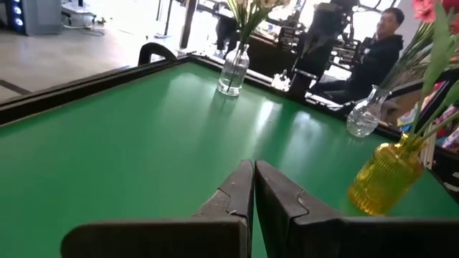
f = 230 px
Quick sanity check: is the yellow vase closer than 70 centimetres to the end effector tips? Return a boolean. True
